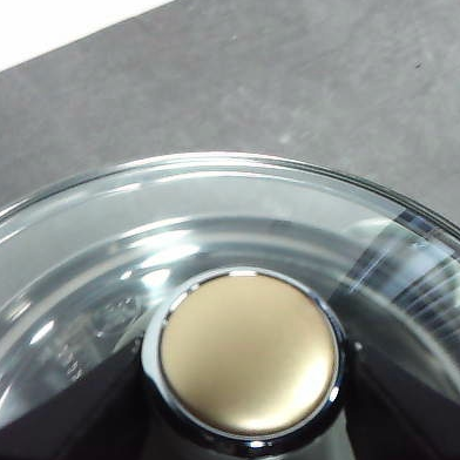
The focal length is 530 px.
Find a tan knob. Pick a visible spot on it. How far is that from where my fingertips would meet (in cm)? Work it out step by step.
Where the fingertips would meet: pixel (245, 347), depth ≈ 13.3 cm
Tan knob: pixel (249, 353), depth ≈ 10.4 cm
Ahead = object depth - fingertip depth = 10.4 - 13.3 = -2.9 cm
Right of the fingertips ≈ 0.1 cm
Down from the fingertips ≈ -0.5 cm
Straight-line distance = sqrt(ahead^2 + right^2 + down^2) = sqrt((-2.9)^2 + 0.1^2 + (-0.5)^2) = 2.9 cm
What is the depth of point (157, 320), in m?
0.109
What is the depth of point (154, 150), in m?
0.498
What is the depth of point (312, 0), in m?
0.658
